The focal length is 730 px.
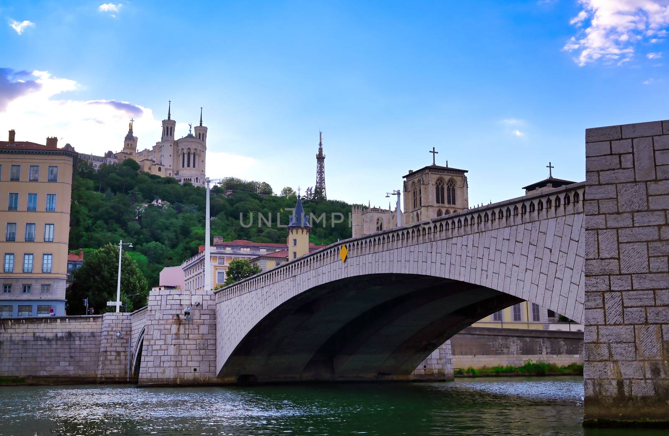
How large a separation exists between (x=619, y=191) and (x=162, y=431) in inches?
469

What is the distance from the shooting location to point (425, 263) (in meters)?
20.6

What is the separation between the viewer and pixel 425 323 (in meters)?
33.1

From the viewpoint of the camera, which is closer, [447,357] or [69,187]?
[447,357]

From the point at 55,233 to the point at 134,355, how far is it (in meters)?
13.1

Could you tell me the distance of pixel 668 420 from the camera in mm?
12094

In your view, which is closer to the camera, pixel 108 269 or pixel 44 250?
pixel 44 250

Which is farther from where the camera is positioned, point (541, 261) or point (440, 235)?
point (440, 235)

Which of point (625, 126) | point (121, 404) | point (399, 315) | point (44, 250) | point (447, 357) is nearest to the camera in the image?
point (625, 126)

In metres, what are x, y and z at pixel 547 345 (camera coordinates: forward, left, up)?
(46.69, -13.60, -8.14)

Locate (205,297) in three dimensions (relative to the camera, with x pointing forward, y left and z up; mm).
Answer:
(37250, 6569, -4067)

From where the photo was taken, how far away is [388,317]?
33000 millimetres

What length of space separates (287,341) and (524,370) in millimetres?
17885

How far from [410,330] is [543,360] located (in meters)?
16.0

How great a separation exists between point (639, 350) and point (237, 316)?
2324 cm

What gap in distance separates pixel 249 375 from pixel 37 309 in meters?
21.3

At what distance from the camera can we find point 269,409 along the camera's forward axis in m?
23.6

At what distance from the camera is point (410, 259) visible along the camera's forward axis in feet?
70.3

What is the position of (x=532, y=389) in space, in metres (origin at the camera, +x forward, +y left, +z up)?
(31.95, -8.63, -7.51)

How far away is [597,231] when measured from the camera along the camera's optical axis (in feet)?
43.7

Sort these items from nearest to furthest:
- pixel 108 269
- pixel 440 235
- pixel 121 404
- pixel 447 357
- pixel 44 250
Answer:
pixel 440 235 < pixel 121 404 < pixel 447 357 < pixel 44 250 < pixel 108 269

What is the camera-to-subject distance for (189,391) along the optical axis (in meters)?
31.6

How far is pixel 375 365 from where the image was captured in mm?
38281
